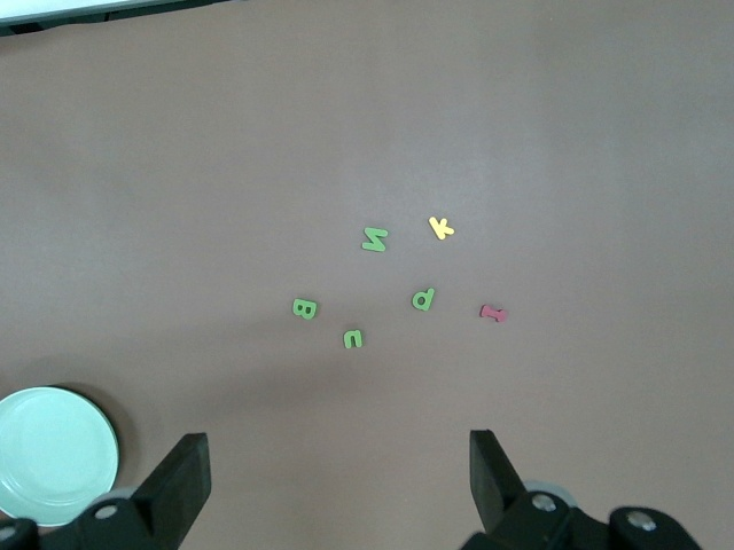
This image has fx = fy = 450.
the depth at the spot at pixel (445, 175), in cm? Close to 60.1 centimeters.
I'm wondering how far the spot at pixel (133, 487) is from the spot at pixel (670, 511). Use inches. ~30.3 inches
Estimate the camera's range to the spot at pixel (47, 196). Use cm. Approximately 61.1 centimeters.
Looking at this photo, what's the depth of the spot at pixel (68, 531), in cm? I'd say 10.3 centimeters.
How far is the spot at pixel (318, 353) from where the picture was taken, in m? Approximately 0.619 meters.
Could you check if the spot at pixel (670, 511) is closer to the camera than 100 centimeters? Yes.
